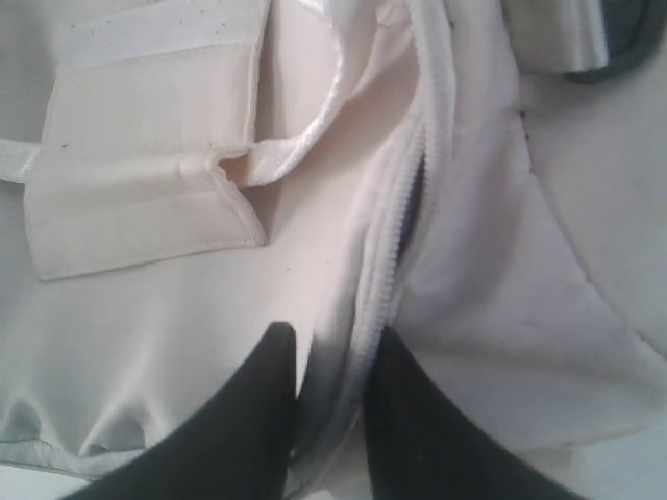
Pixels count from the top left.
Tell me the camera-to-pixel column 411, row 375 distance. 9.3 cm.
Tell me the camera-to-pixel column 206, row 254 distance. 18.6 cm.
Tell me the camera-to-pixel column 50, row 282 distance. 21.2 cm.
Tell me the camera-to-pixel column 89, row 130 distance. 21.5 cm.
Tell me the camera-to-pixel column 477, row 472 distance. 6.6 cm.
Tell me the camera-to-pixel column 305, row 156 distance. 17.3 cm.
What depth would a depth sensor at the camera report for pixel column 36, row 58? 25.2 cm.
